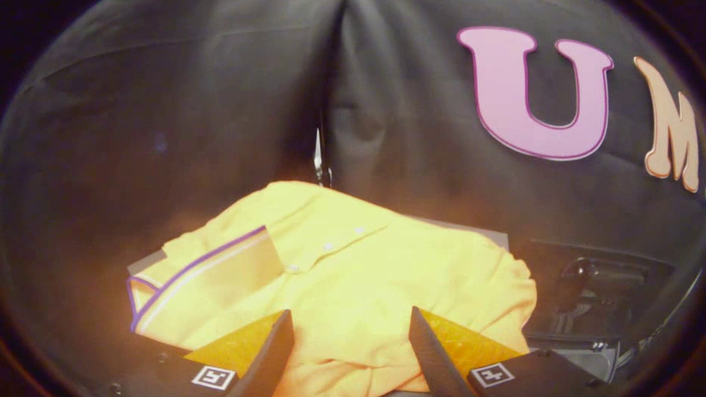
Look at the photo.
Input: Depth check: which is nearer the camera, the spot at pixel (234,376) or the spot at pixel (225,147)?
Output: spot at pixel (234,376)
Input: Which has more distance from the camera: the spot at pixel (472,206) or the spot at pixel (288,130)?
Output: spot at pixel (472,206)
Input: Check: the spot at pixel (314,137) nearer than 0.3 m to camera?
Output: no
Input: How far away from the viewer does the spot at pixel (445,142) sit? In metres, please. Digits only.
Output: 0.452
Input: Distance of the spot at pixel (380,145) from camera < 0.21 m?
Output: no
Input: How much is the distance from the spot at pixel (288,130) to the spot at pixel (234,376)? In metres, please. Digits only.
Output: 0.412
Input: Let me check the distance from the spot at pixel (380,145) to the spot at pixel (225,147). In metres, please. Digits only.
Output: 0.307
